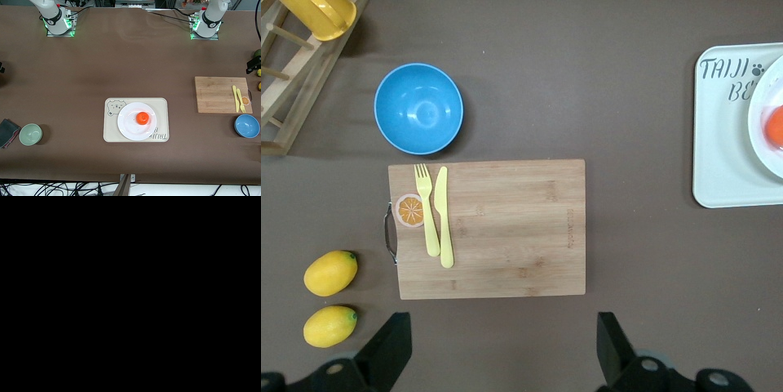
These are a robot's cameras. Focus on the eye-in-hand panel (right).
offset to the blue bowl at x=419, y=108, gripper frame (cm): left by 16.2, up by 18.0, forward by 36.8
the yellow fork at x=429, y=214 L/R of the jaws: left
the yellow fork at x=429, y=214 along-axis offset from the jaw tips (cm): 37.1
